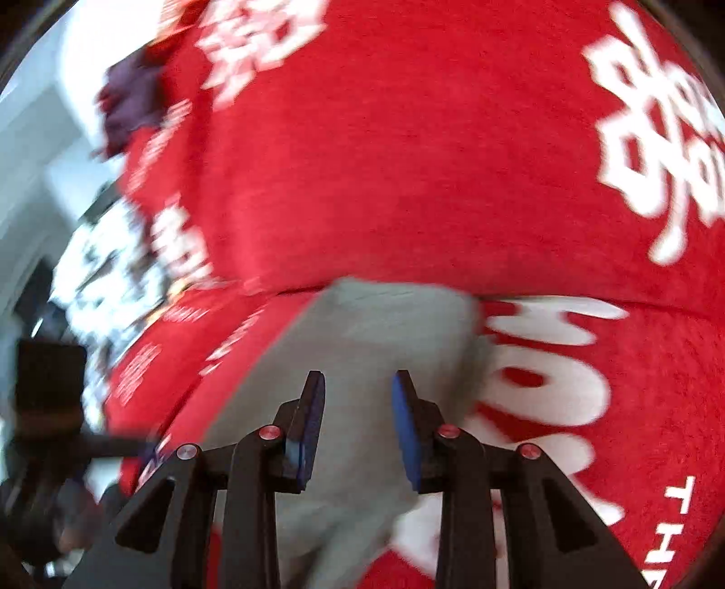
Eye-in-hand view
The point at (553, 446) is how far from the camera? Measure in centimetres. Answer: 14.7
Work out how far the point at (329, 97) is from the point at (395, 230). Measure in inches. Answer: 5.9
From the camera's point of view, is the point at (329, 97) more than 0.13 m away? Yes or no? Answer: Yes
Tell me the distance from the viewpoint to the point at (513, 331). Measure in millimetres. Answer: 244
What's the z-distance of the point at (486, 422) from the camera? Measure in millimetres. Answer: 188
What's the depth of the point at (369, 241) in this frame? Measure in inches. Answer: 11.4
